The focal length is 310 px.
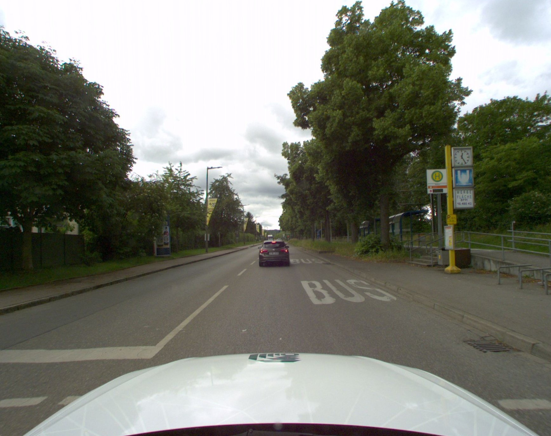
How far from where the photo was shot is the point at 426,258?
1494cm

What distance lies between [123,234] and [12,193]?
8.50m

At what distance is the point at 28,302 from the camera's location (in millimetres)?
8011

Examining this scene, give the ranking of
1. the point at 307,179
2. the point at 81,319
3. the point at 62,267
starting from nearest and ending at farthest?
1. the point at 81,319
2. the point at 62,267
3. the point at 307,179

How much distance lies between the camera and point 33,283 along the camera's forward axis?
443 inches

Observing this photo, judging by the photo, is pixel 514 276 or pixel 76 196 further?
pixel 76 196

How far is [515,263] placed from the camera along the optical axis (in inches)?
421

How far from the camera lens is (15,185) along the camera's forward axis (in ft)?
35.5

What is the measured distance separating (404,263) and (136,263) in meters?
16.1

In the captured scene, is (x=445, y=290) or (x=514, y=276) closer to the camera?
(x=445, y=290)

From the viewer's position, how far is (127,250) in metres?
21.4

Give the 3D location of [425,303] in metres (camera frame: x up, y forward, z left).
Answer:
(-1.89, 6.83, -3.33)

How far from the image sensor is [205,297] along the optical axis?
822 cm

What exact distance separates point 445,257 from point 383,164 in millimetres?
7664

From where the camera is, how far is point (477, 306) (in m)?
5.97

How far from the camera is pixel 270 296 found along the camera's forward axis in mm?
8124

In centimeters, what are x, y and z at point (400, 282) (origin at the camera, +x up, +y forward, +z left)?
(-196, 945, -384)

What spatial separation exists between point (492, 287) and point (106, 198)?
46.7 ft

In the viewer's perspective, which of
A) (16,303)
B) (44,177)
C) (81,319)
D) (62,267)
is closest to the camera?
(81,319)

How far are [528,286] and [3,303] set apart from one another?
14.0m

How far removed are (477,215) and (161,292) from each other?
35321 millimetres

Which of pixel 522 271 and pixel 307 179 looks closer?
pixel 522 271

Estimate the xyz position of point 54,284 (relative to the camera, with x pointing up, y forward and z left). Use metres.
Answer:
(-2.51, 11.51, 8.52)
